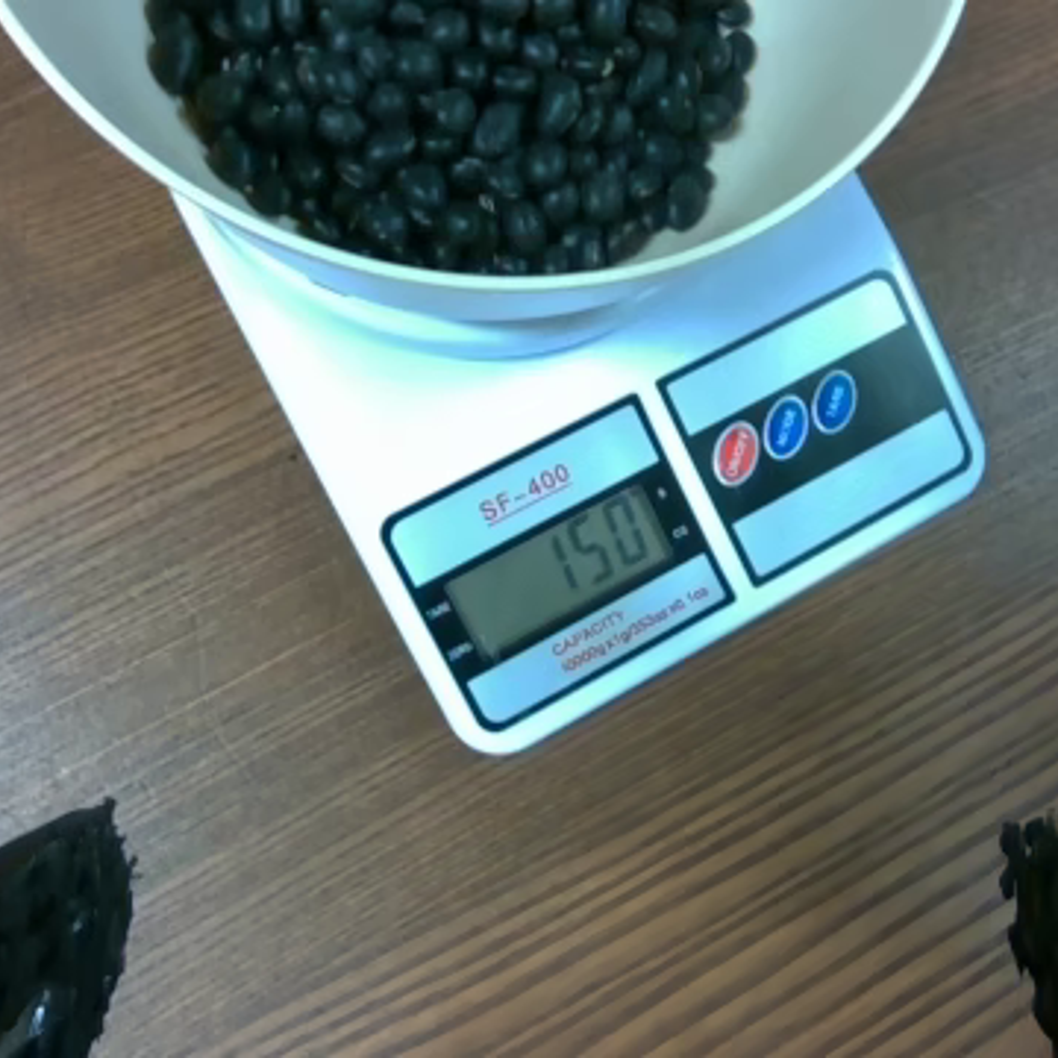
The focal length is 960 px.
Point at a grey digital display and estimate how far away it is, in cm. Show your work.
Pixel: (601, 548)
Edge pixels: (464, 625), (657, 519)
Size in pixels = √((657 - 464)² + (625 - 519)²) = 220 px
Physical size ≈ 5.2 cm
Depth = focal length × physical size / size in pixels = 960 × 5.2 / 220 = 22.7 cm
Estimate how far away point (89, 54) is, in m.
0.159
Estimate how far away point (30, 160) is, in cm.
23.2
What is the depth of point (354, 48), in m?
0.186
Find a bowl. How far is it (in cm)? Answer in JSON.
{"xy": [847, 48], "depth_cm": 18.5}
